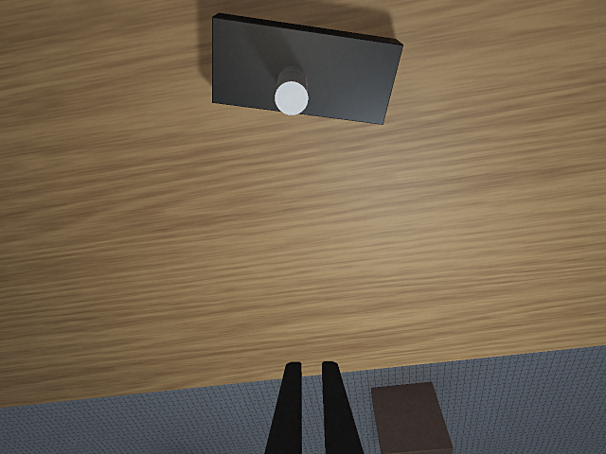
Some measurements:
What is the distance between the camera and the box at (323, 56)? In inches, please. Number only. 14
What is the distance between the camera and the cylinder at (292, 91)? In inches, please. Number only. 12
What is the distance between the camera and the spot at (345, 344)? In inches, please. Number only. 25
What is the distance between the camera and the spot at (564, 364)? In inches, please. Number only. 84
